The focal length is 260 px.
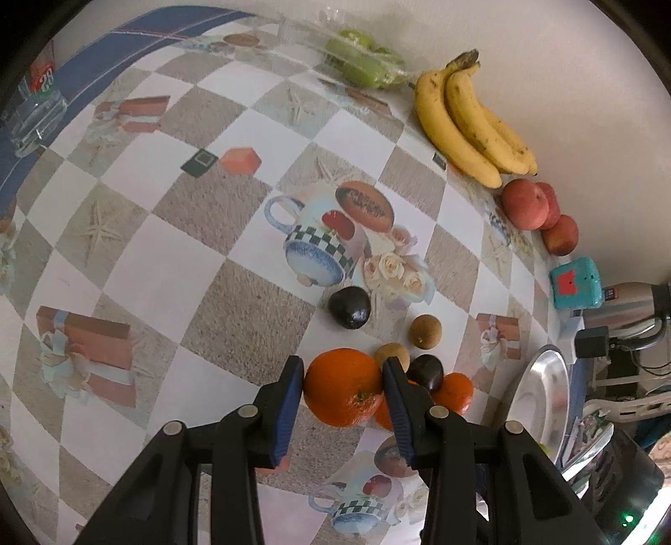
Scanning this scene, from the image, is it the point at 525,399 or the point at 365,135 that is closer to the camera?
the point at 365,135

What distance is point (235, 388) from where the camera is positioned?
0.136 metres

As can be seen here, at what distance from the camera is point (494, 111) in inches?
10.61

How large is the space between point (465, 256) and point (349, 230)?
124 millimetres

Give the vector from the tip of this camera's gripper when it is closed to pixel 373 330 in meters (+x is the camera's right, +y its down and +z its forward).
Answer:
(0.023, -0.010, 0.048)

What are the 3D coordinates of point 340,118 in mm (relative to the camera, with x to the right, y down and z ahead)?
(0, -168, 204)

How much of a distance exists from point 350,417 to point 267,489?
0.088 m

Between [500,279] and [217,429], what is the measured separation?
0.293 m

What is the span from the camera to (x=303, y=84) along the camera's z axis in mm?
196

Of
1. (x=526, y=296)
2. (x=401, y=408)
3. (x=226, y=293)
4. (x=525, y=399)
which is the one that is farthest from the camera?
(x=526, y=296)

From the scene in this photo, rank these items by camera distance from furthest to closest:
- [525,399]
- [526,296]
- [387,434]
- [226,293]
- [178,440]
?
[526,296] → [525,399] → [387,434] → [226,293] → [178,440]

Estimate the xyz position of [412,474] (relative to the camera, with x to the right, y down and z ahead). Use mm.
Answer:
(59, 146, 168)

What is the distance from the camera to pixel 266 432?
0.229 ft

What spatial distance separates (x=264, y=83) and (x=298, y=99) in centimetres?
4.1

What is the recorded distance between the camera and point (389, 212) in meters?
0.203

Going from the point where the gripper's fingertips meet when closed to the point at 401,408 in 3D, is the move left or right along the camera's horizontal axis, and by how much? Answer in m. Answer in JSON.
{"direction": "right", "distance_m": 0.022}

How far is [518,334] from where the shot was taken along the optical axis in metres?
0.253

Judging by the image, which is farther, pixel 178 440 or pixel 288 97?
pixel 288 97

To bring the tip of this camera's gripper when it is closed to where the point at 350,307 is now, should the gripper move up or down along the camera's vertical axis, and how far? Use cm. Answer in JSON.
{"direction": "up", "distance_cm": 2.8}

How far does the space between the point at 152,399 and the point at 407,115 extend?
37.2 centimetres

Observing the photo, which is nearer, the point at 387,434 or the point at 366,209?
the point at 387,434

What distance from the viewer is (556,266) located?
1.174 feet

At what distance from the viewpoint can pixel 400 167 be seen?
0.219 meters

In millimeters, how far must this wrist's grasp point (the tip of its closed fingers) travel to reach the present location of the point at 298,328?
40

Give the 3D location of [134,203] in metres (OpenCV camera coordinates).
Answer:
(-0.140, -0.063, 0.127)

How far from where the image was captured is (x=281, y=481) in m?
0.131

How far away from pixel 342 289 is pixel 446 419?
0.345ft
